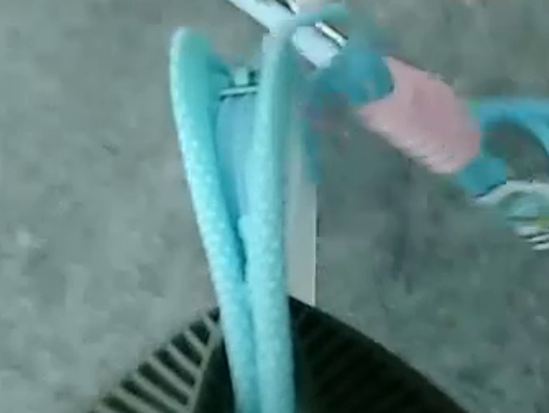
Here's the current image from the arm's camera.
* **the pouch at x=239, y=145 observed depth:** 12 centimetres.
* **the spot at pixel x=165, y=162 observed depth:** 29 centimetres.
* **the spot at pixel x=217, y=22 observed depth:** 30 centimetres.
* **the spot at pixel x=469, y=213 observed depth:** 22 centimetres.
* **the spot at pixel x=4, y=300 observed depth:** 31 centimetres.
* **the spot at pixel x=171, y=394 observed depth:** 10 centimetres.
